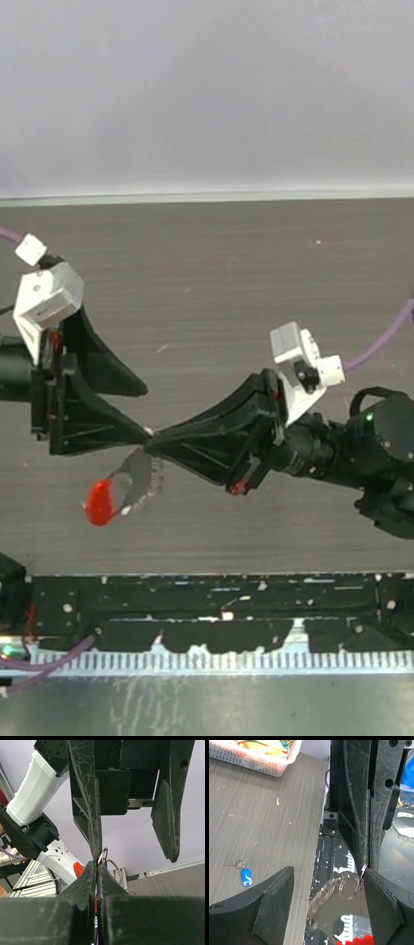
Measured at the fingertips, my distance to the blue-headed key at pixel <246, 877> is 40.5 centimetres.
